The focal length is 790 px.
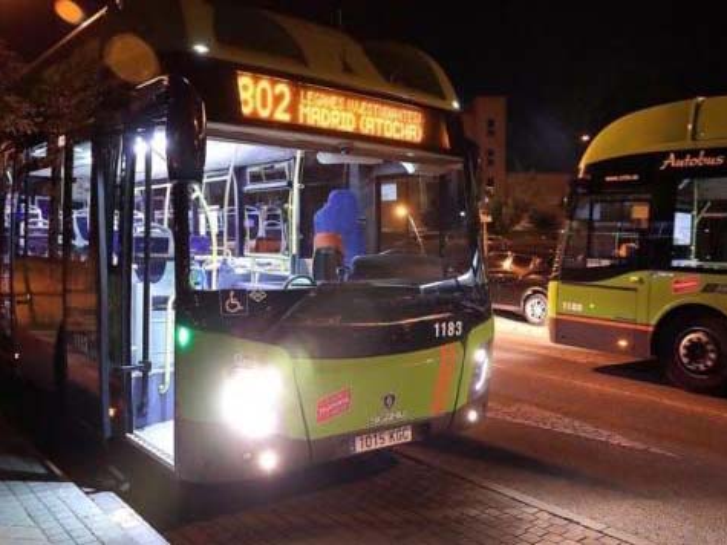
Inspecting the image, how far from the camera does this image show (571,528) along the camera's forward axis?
4.94 m

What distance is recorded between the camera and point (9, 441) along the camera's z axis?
6374 millimetres

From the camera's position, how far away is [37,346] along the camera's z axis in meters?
7.49

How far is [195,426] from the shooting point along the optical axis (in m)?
4.84

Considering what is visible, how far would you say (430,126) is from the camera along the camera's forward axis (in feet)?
20.0

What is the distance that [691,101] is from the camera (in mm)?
9634

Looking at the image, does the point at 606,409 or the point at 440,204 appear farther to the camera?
the point at 606,409

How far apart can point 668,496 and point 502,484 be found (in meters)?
1.18

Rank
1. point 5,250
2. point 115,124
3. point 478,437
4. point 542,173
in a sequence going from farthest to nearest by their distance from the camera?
1. point 542,173
2. point 5,250
3. point 478,437
4. point 115,124

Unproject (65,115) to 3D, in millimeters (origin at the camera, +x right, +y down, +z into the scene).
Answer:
(-2314, -1217, 6235)

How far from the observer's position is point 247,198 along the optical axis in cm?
685

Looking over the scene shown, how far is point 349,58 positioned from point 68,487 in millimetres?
3572

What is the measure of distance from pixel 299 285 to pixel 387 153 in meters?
1.39

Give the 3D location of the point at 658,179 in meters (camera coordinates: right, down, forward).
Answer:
(3.65, -1.14, 9.73)

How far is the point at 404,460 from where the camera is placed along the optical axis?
21.4 ft

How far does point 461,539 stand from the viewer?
15.9 feet

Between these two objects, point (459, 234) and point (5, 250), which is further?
point (5, 250)

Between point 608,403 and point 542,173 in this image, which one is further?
point 542,173

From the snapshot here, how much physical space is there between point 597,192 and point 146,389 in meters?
6.97

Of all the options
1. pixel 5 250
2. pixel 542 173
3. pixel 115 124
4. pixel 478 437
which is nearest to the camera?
pixel 115 124

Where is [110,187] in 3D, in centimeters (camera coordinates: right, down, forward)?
(-182, -61, 580)

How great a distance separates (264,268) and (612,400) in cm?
446

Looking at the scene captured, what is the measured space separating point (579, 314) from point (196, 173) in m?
7.26
